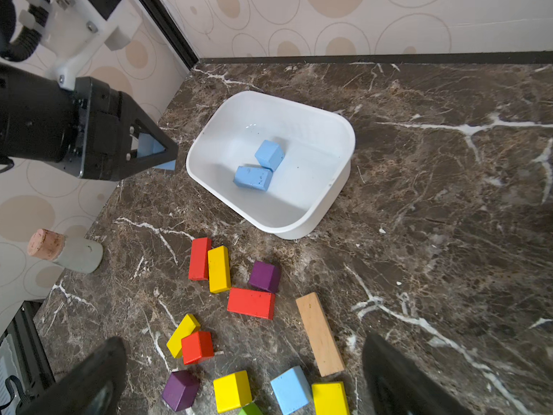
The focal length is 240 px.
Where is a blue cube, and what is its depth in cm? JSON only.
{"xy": [291, 386], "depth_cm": 24.2}
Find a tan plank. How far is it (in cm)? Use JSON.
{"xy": [327, 355], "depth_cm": 25.2}
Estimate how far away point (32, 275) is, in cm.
58.9
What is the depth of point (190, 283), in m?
0.385
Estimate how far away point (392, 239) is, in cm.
27.8
